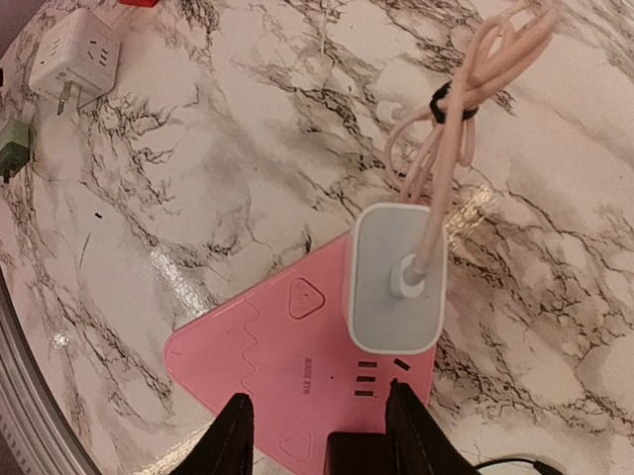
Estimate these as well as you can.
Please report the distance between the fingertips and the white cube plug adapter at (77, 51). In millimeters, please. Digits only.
261

